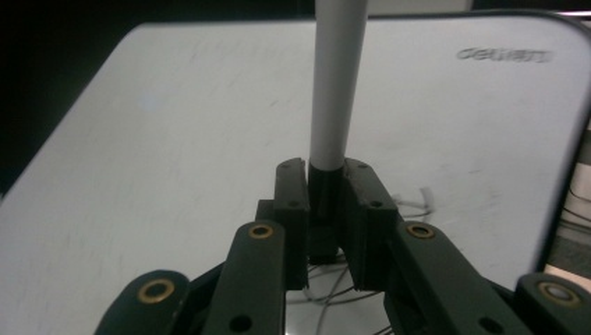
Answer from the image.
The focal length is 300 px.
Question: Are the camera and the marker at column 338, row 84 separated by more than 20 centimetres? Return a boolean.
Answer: false

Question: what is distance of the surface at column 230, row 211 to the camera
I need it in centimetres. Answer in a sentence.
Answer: The surface at column 230, row 211 appears at a camera distance of 14.9 centimetres.

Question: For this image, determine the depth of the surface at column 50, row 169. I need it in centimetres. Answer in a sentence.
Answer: The surface at column 50, row 169 is at a depth of 27.4 centimetres.

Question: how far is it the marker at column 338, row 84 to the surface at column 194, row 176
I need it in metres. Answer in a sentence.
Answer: A string stretched from the marker at column 338, row 84 to the surface at column 194, row 176 would measure 0.121 metres.

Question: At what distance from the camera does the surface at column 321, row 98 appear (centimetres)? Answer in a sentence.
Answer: The surface at column 321, row 98 is at a depth of 8.1 centimetres.

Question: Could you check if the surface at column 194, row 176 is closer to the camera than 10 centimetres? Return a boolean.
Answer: false

